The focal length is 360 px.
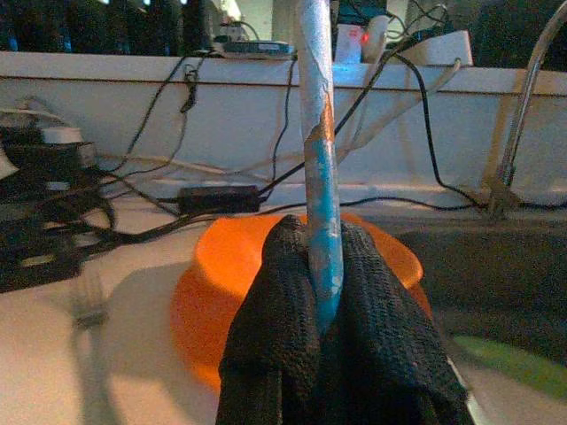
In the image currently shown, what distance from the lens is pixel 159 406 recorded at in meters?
0.232

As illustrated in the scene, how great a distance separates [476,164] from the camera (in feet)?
2.010

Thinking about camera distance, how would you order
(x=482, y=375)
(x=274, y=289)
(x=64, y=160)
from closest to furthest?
(x=274, y=289) → (x=482, y=375) → (x=64, y=160)

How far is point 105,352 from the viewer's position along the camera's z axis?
27.5 cm

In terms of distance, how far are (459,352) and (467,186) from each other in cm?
40.9

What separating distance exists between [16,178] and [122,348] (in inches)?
13.84

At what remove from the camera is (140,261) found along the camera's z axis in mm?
411

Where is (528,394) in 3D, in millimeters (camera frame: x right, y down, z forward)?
(170, 126, 252)

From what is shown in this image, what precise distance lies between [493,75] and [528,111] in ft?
0.329

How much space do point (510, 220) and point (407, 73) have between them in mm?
296

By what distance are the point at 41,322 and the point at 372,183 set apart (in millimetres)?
502

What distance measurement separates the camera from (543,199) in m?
0.646

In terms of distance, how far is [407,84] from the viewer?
54.4 cm

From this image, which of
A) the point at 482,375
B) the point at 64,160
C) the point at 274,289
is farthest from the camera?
the point at 64,160

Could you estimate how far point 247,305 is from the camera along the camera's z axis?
6.8 centimetres

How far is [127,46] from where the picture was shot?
0.584 m

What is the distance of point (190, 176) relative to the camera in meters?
0.615

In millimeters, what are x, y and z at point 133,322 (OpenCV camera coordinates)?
(-131, 93, 307)

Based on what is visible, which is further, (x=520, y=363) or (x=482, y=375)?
(x=520, y=363)

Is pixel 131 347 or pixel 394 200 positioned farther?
pixel 394 200

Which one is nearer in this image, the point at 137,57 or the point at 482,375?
the point at 482,375

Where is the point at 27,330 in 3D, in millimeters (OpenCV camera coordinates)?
(-213, 96, 296)

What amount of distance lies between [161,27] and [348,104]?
12.73 inches
